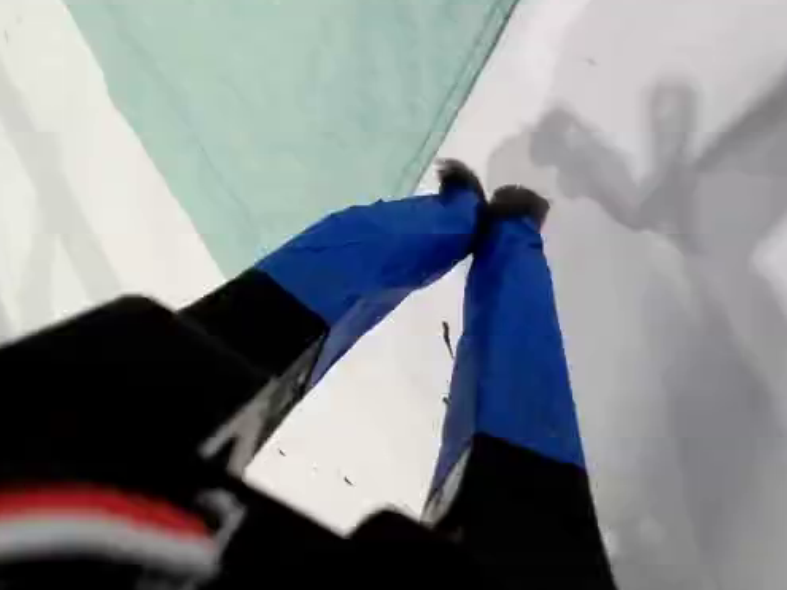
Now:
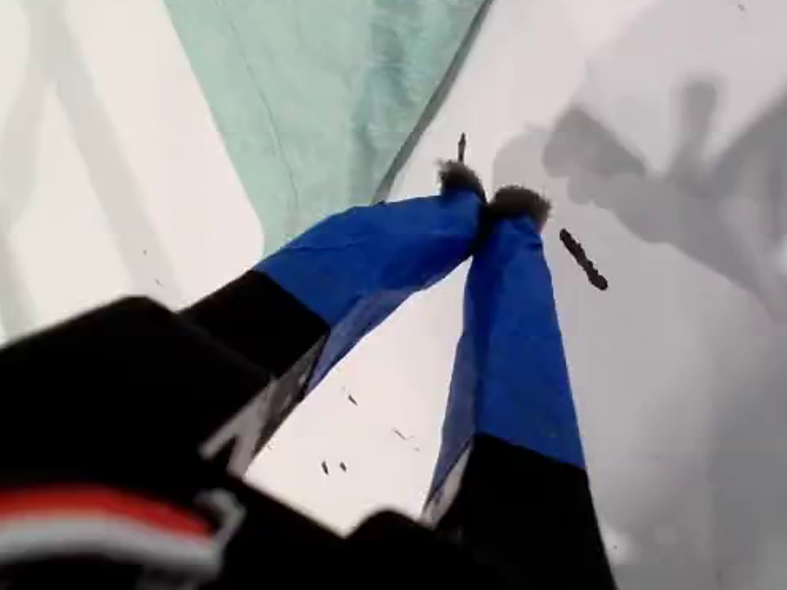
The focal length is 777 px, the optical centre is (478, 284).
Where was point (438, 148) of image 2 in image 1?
hidden
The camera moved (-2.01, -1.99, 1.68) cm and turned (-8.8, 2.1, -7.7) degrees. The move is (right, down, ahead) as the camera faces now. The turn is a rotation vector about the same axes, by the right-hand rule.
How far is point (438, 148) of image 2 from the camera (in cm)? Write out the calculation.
In image 1: hidden, so can't triangulate
Depth by eye ≈ 19.2 cm
